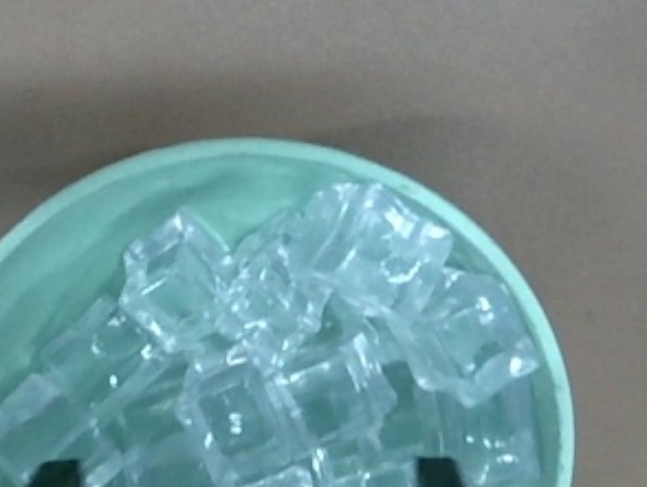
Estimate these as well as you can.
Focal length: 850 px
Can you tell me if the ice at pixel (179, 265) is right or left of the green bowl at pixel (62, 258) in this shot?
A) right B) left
A
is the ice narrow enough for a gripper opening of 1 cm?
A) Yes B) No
B
